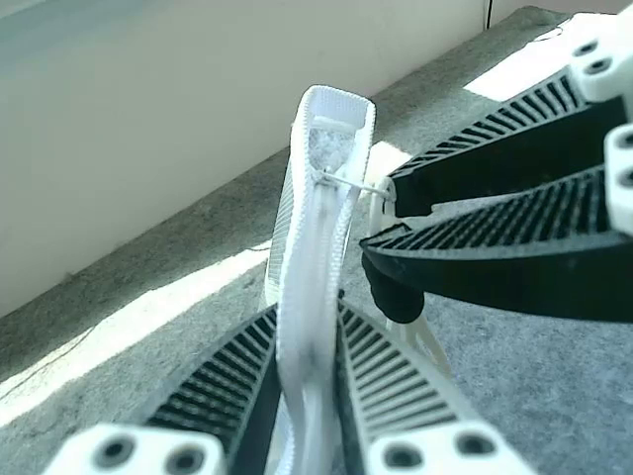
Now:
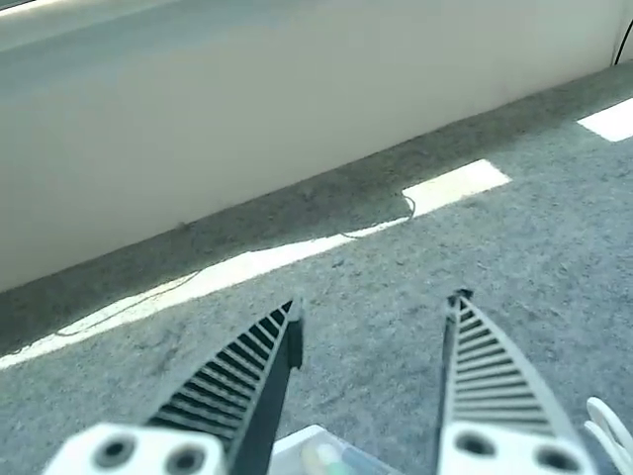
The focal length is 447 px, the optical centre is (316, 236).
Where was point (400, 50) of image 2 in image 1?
[273, 43]
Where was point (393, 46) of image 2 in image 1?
[264, 39]
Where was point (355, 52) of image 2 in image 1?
[225, 52]
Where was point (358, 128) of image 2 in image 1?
[248, 132]
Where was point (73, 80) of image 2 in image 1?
out of view
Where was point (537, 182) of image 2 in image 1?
hidden
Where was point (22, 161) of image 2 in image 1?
out of view
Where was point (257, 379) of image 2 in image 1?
on the gripper
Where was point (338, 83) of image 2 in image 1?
[214, 88]
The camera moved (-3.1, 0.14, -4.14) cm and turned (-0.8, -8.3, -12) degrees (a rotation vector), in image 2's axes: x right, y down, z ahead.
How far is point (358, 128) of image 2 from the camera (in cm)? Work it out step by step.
In image 1: (248, 132)
Lens distortion: small
With the camera's turn undone = (248, 132) rotated by (0.8, 8.3, 12) degrees = (336, 121)
Shift in x = 336 - 358 = -22 px
Pixels from centre = 336 - 316 = 20 px
Depth = (focal length * move right - pixels from centre * move ahead) / shift = (447 * (-3.1) - 20 * (-4.14)) / (-22) = (-1385.7 - (-82.8)) / (-22) = -1302.9 / (-22) = 59.2 cm
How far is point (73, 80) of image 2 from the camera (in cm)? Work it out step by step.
In image 1: out of view, so can't triangulate
Depth ~ 45.4 cm
